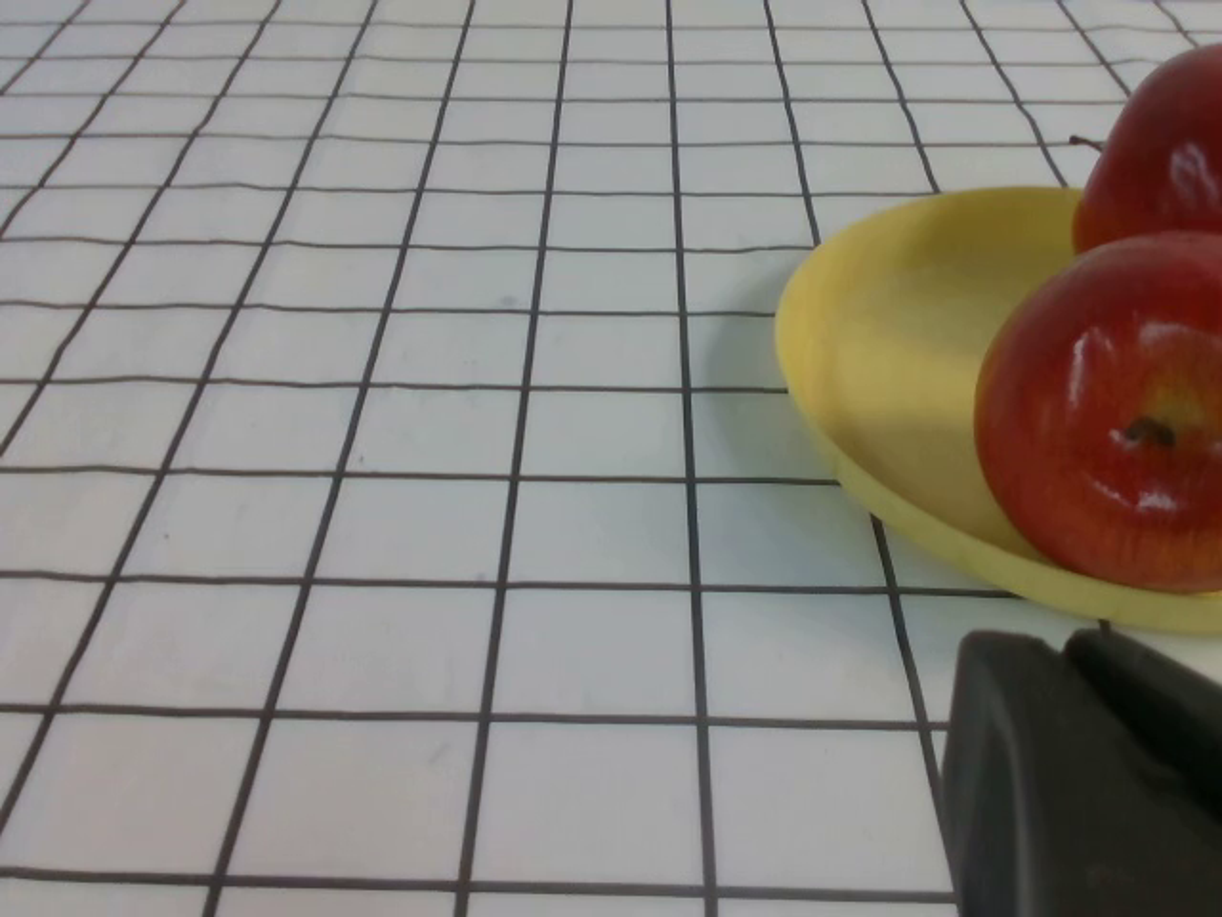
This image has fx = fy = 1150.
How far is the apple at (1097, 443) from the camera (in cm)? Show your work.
Physical span ≈ 7.3 cm
Endpoints: (1097, 249), (1097, 577)
Span in pixels = 577 - 249 = 328 px
Distance = focal length · physical span / span in pixels = 1150 · 7.3 / 328 = 25.6 cm
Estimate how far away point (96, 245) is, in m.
0.415
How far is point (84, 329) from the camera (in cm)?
37.7
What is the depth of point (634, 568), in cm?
29.2
